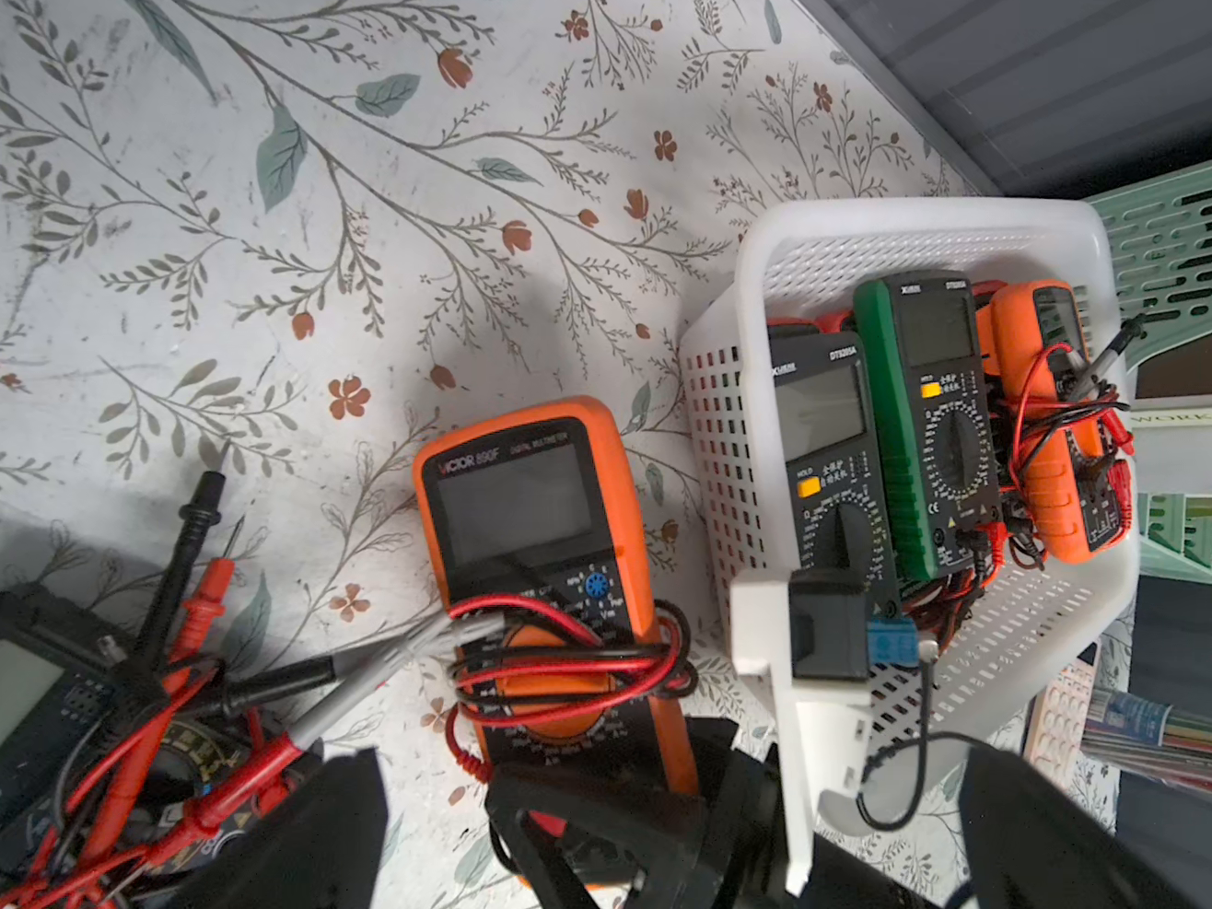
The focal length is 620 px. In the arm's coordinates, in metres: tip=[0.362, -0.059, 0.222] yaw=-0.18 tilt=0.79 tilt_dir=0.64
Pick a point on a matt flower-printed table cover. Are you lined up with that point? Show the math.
Matt flower-printed table cover: pixel (299, 174)
Where the gripper would land, going straight down: (391, 594)
Error right in the picture ≈ -0.039 m
Error up in the picture ≈ 0.161 m
Picture right, in the arm's axes = (cos(yaw), sin(yaw)) = (cos(-0.18), sin(-0.18)) = (0.984, -0.179)
Picture up, in the arm's axes = (-sin(yaw), cos(yaw)) = (0.179, 0.984)
Move = error right × picture right + error up × picture up = -0.039 × (0.984, -0.179) + 0.161 × (0.179, 0.984) = (-0.010, 0.165) m
New position = tip + move = (0.362, -0.059) + (-0.010, 0.165) = (0.352, 0.106) m
Distance to move = √((-0.010)² + 0.165²) = 0.165 m
Lined up (within 0.02 m)? 0.165 ≥ 0.02, so no
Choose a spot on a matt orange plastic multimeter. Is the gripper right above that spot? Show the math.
Matt orange plastic multimeter: pixel (1073, 500)
Where the gripper would land, going straight down: (391, 594)
Error right in the picture ≈ 0.377 m
Error up in the picture ≈ 0.032 m
Picture right, in the arm's axes = (cos(yaw), sin(yaw)) = (cos(-0.18), sin(-0.18)) = (0.984, -0.179)
Picture up, in the arm's axes = (-sin(yaw), cos(yaw)) = (0.179, 0.984)
Move = error right × picture right + error up × picture up = 0.377 × (0.984, -0.179) + 0.032 × (0.179, 0.984) = (0.377, -0.036) m
New position = tip + move = (0.362, -0.059) + (0.377, -0.036) = (0.739, -0.095) m
Distance to move = √(0.377² + (-0.036)²) = 0.379 m
Lined up (within 0.02 m)? 0.379 ≥ 0.02, so no
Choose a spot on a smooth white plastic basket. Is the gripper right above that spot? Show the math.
Smooth white plastic basket: pixel (815, 247)
Where the gripper would land, going straight down: (391, 594)
Error right in the picture ≈ 0.154 m
Error up in the picture ≈ 0.142 m
Picture right, in the arm's axes = (cos(yaw), sin(yaw)) = (cos(-0.18), sin(-0.18)) = (0.984, -0.179)
Picture up, in the arm's axes = (-sin(yaw), cos(yaw)) = (0.179, 0.984)
Move = error right × picture right + error up × picture up = 0.154 × (0.984, -0.179) + 0.142 × (0.179, 0.984) = (0.177, 0.112) m
New position = tip + move = (0.362, -0.059) + (0.177, 0.112) = (0.539, 0.053) m
Distance to move = √(0.177² + 0.112²) = 0.209 m
Lined up (within 0.02 m)? 0.209 ≥ 0.02, so no
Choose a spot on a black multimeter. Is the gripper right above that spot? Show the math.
Black multimeter: pixel (821, 408)
Where the gripper would land, going straight down: (391, 594)
Error right in the picture ≈ 0.192 m
Error up in the picture ≈ 0.080 m
Picture right, in the arm's axes = (cos(yaw), sin(yaw)) = (cos(-0.18), sin(-0.18)) = (0.984, -0.179)
Picture up, in the arm's axes = (-sin(yaw), cos(yaw)) = (0.179, 0.984)
Move = error right × picture right + error up × picture up = 0.192 × (0.984, -0.179) + 0.080 × (0.179, 0.984) = (0.203, 0.044) m
New position = tip + move = (0.362, -0.059) + (0.203, 0.044) = (0.565, -0.015) m
Distance to move = √(0.203² + 0.044²) = 0.208 m
Lined up (within 0.02 m)? 0.208 ≥ 0.02, so no
